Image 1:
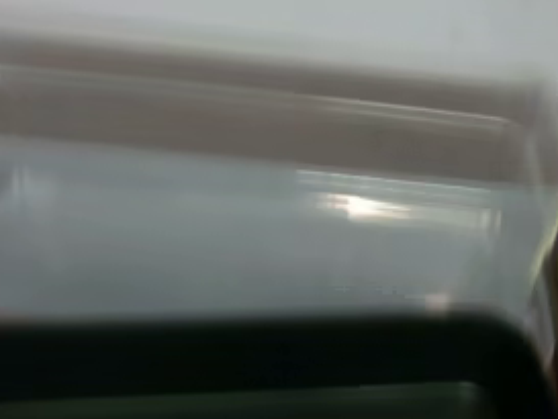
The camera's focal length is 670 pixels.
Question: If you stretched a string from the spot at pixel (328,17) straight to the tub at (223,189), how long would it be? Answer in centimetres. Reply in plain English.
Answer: The vector from the spot at pixel (328,17) to the tub at (223,189) has a length of 35.3 cm.

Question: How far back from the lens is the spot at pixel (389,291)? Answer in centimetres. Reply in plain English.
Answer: Looking through the camera, the spot at pixel (389,291) is about 30.3 cm away.

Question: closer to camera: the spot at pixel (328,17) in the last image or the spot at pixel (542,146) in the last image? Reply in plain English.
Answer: Of the spot at pixel (328,17) in the last image and the spot at pixel (542,146) in the last image, the camera is closer to the spot at pixel (542,146) in the last image.

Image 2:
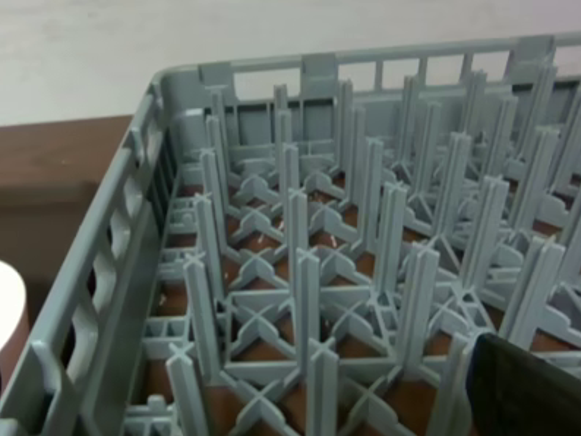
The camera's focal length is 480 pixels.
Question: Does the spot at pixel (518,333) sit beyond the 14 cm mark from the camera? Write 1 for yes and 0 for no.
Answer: 1

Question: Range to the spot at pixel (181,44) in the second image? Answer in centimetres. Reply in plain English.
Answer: The spot at pixel (181,44) in the second image sits 53.6 cm from the camera.

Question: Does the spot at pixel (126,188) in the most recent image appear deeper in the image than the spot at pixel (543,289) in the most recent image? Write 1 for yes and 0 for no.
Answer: 1

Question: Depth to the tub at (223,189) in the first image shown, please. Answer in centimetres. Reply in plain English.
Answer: From where the picture was taken, the tub at (223,189) in the first image shown is about 27.1 cm away.

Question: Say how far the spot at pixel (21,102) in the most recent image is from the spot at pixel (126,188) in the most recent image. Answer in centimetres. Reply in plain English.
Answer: The straight-line distance between the spot at pixel (21,102) in the most recent image and the spot at pixel (126,188) in the most recent image is 36.4 cm.

